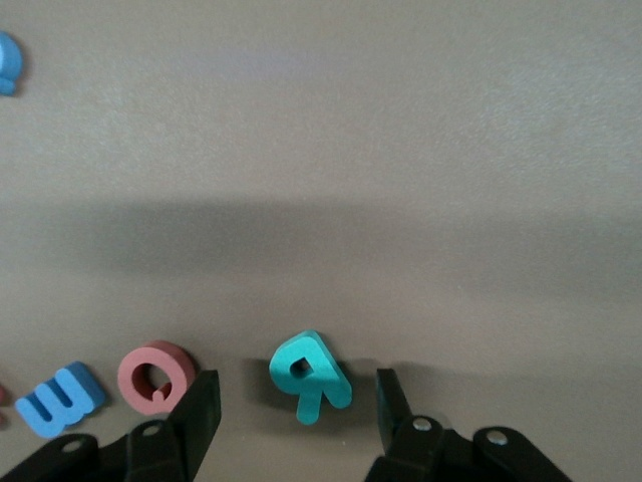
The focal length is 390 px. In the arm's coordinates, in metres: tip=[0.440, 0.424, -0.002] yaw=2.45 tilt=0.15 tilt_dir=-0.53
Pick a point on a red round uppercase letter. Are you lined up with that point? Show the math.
Red round uppercase letter: pixel (150, 401)
Where the gripper would land: (297, 384)
Error right in the picture ≈ -0.066 m
Error up in the picture ≈ -0.010 m
Picture right, in the arm's axes = (cos(yaw), sin(yaw)) = (cos(2.45), sin(2.45)) = (-0.770, 0.638)
Picture up, in the arm's axes = (-sin(yaw), cos(yaw)) = (-0.638, -0.770)
Move = error right * picture right + error up * picture up = -0.066 * (-0.770, 0.638) + (-0.010) * (-0.638, -0.770) = (0.057, -0.034) m
New position = tip + move = (0.440, 0.424) + (0.057, -0.034) = (0.497, 0.390) m
Distance to move = sqrt(0.057^2 + (-0.034)^2) = 0.066 m
Lined up (within 0.02 m)? 0.066 >= 0.02, so no
